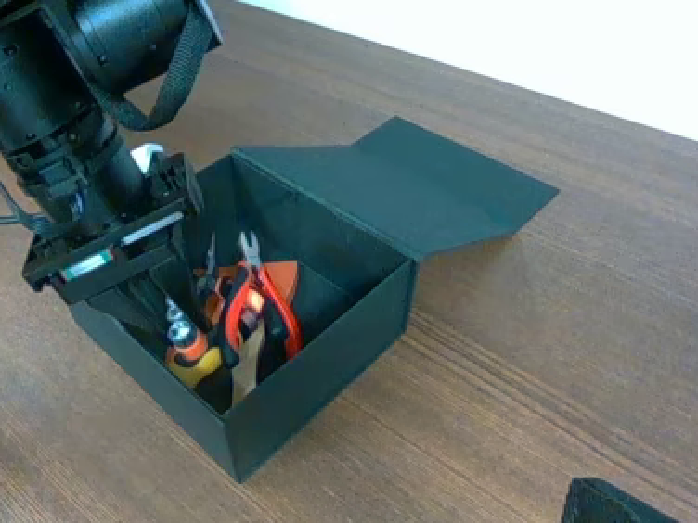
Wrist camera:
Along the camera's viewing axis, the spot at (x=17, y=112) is 25.6 cm out.
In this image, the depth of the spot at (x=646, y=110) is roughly 70.6 cm.
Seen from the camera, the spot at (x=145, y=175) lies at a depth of 32.5 cm.
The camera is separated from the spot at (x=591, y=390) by 45.9 cm.
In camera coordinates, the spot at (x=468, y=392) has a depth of 45.3 cm.
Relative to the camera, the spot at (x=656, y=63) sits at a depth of 67.4 cm.
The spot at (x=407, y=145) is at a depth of 67.4 cm.
